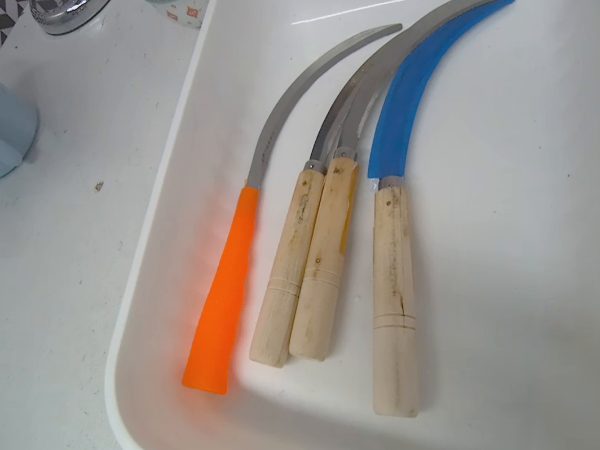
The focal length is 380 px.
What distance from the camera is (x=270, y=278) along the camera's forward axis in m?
0.247

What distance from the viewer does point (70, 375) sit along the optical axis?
27.4 centimetres

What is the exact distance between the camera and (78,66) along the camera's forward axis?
438 millimetres

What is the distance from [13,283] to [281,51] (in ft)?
1.055

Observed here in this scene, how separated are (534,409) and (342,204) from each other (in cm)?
14.6

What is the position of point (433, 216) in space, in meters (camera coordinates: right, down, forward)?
(0.083, -0.003, 0.254)

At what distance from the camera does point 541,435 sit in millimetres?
194

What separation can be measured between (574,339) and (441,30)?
0.209 m

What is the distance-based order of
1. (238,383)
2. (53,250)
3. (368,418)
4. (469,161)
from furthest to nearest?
(53,250)
(469,161)
(238,383)
(368,418)

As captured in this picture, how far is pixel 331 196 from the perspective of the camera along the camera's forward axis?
259 millimetres

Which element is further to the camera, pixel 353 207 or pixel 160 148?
pixel 160 148

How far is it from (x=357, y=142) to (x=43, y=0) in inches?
20.25

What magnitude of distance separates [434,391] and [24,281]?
0.354 m

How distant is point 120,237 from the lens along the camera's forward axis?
1.033ft

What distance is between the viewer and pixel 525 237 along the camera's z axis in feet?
0.769

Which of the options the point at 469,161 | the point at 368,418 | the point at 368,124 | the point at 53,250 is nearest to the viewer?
the point at 368,418

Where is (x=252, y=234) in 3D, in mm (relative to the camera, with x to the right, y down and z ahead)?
(-36, 8, 283)

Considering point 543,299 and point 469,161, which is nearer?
point 543,299

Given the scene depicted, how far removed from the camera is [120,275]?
0.299m

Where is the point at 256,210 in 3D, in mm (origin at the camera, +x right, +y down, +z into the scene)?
(-34, -10, 291)

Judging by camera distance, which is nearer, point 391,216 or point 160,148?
point 391,216

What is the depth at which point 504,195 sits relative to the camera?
24.8 cm

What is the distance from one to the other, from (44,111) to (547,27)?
1.576ft
